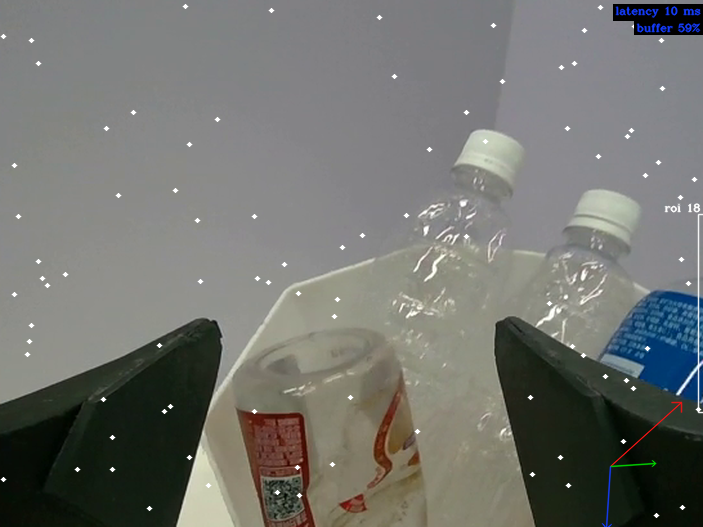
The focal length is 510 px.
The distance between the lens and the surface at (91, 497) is 86 mm.
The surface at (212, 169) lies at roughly 433 mm from the camera.
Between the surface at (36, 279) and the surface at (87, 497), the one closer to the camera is the surface at (87, 497).
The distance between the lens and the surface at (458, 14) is 488 mm.
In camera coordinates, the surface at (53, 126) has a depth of 359 mm.
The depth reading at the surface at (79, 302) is 423 mm.
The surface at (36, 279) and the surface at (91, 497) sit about 372 mm from each other.
